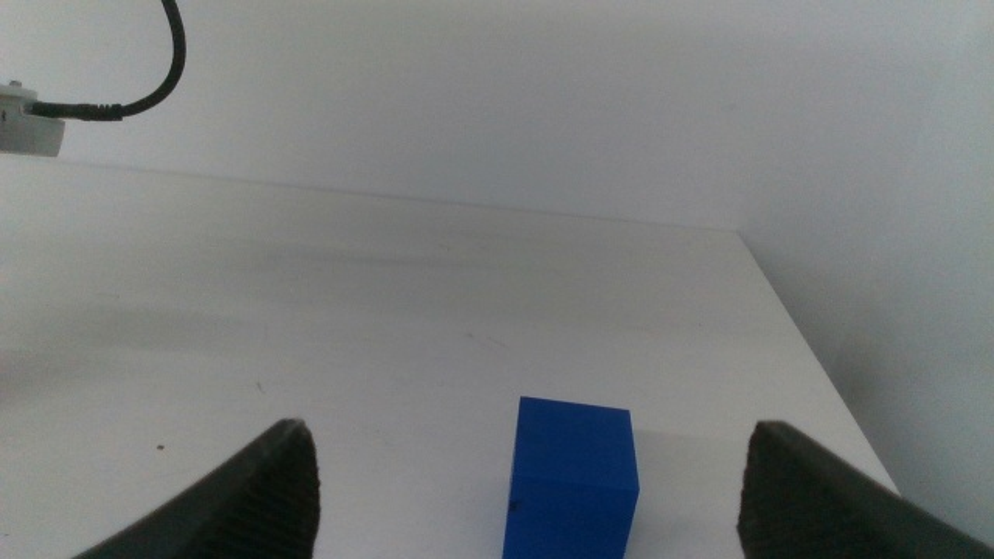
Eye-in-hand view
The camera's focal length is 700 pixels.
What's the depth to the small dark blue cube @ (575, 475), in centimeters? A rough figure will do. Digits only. 26
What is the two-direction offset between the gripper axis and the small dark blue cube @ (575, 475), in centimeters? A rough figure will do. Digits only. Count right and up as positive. 2, -9
